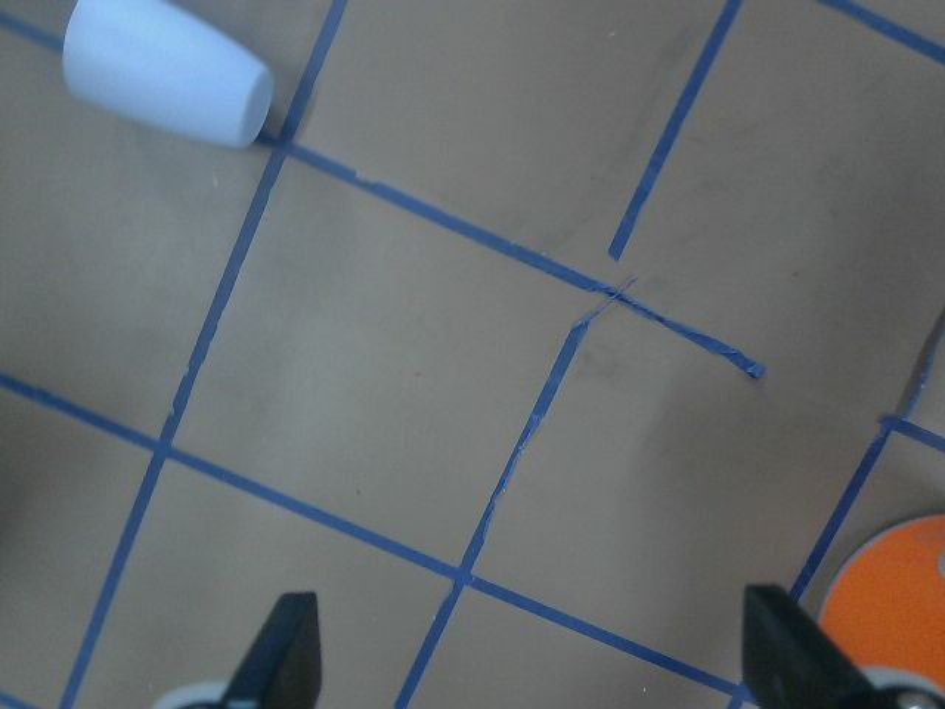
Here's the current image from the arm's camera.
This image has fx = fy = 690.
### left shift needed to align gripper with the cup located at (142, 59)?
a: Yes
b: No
a: Yes

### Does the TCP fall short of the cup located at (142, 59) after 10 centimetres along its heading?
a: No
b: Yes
b: Yes

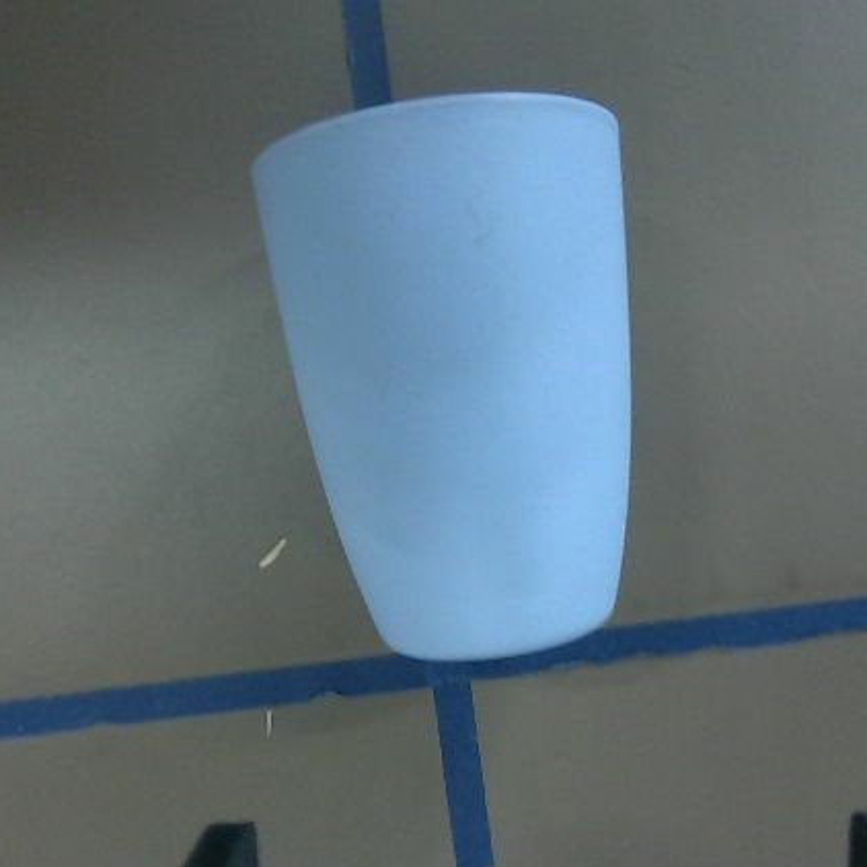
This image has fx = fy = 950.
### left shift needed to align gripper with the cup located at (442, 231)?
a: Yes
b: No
a: Yes

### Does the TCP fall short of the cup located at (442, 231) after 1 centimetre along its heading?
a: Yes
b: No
a: Yes

